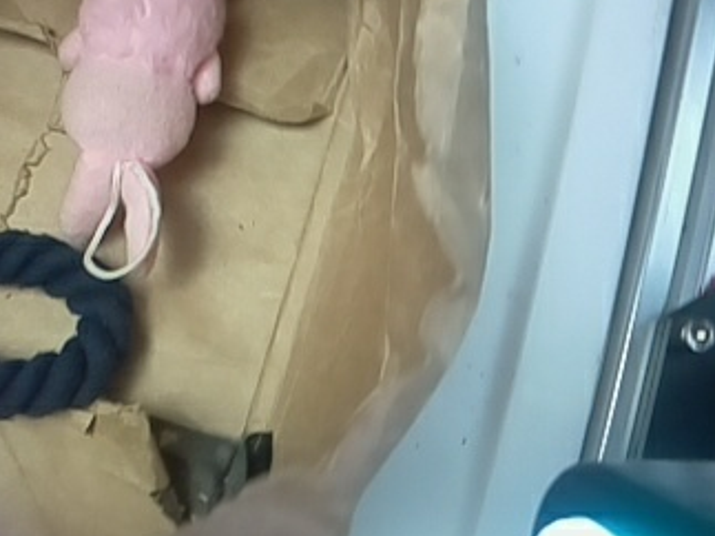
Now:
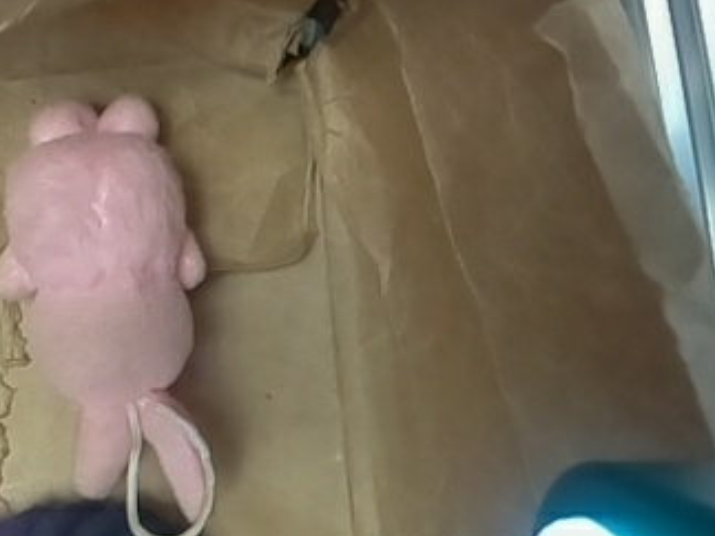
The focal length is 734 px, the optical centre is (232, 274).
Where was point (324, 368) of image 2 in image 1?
[293, 220]
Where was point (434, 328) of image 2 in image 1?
[379, 193]
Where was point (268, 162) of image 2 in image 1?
[310, 41]
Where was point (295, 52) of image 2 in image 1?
out of view
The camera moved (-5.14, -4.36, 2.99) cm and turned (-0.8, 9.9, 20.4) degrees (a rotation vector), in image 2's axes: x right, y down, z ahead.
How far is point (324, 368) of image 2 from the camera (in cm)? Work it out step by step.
Match in image 1: (293, 220)
Lens distortion: small
Corrected for the turn = (293, 220) rotated by (0.8, -9.9, -20.4) degrees = (144, 214)
Shift in x = 144 − 324 = -180 px
Pixels from centre = 144 − 232 = -88 px
Depth = (focal length × move right − pixels from centre × move ahead) ÷ shift = (734 × (-5.14) − (-88) × 2.99) ÷ (-180) = (-3772.76 − (-263.12)) ÷ (-180) = -3509.64 ÷ (-180) = 19.5 cm
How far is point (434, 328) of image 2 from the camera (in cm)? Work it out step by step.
Match in image 1: (379, 193)
Lens distortion: small
Corrected for the turn = (379, 193) rotated by (0.8, -9.9, -20.4) degrees = (215, 161)
Shift in x = 215 − 434 = -219 px
Pixels from centre = 215 − 232 = -17 px
Depth = (focal length × move right − pixels from centre × move ahead) ÷ shift = (734 × (-5.14) − (-17) × 2.99) ÷ (-219) = (-3772.76 − (-50.83)) ÷ (-219) = -3721.93 ÷ (-219) = 17.0 cm
